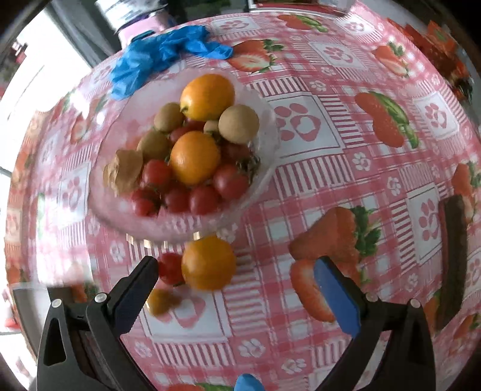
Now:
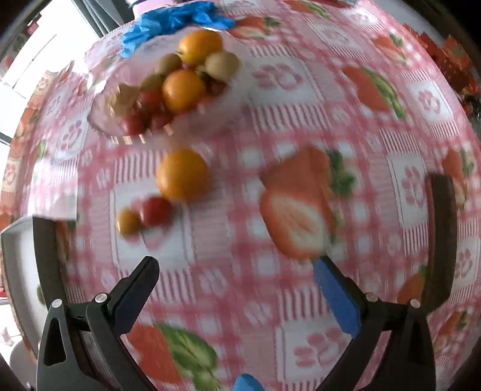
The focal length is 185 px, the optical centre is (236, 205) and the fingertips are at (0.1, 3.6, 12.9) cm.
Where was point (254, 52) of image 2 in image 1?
[263, 91]
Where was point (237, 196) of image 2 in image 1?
[269, 274]
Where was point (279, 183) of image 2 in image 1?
[309, 254]
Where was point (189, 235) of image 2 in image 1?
[224, 313]
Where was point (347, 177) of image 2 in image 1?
[372, 233]
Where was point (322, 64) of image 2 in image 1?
[335, 96]
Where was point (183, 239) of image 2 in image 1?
[218, 316]
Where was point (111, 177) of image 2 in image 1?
[127, 252]
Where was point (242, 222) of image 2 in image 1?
[276, 297]
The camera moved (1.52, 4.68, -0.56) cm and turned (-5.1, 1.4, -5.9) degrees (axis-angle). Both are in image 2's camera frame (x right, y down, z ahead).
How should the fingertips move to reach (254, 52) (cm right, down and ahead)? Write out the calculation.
In image 1: (263, 91)
Lens distortion: significant, but it mostly cancels in the depth
Without the rotation = (263, 91) rotated by (5.1, -1.4, 5.9) degrees = (273, 71)
Disparity in x = 273 - 254 = 19 px
Pixels from centre = 273 - 236 = 37 px
Depth = (focal length * move right - pixels from centre * move ahead) / disparity = (185 * 1.52 - 37 * (-0.56)) / 19 = (281.2 - (-20.72)) / 19 = 301.92 / 19 = 15.9 cm
Right of the camera ≈ 2.1 cm
Down from the camera ≈ -17.7 cm
Offset = (right, down, depth) - fingertips = (2.1, -17.7, 15.9) - (0.1, 3.6, 12.9) = (2.0, -21.3, 3.0) cm
Between the fingers? no
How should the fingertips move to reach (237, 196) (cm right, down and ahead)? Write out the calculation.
In image 1: (269, 274)
Lens distortion: small
Without the rotation = (269, 274) rotated by (5.1, -1.4, 5.9) degrees = (257, 258)
Disparity in y = 258 - 196 = 62 px
Pixels from centre = 258 - 205 = 53 px
Depth = (focal length * move down - pixels from centre * move ahead) / disparity = (185 * 4.68 - 53 * (-0.56)) / 62 = (865.8 - (-29.68)) / 62 = 895.48 / 62 = 14.4 cm
Right of the camera = (x - centre x) * depth / focal length = (237 - 236) * 14.4 / 185 = 0.1 cm
Down from the camera = (y - centre y) * depth / focal length = (196 - 205) * 14.4 / 185 = -0.7 cm
Offset = (right, down, depth) - fingertips = (0.1, -0.7, 14.4) - (0.1, 3.6, 12.9) = (0.0, -4.3, 1.5) cm
Between the fingers? no
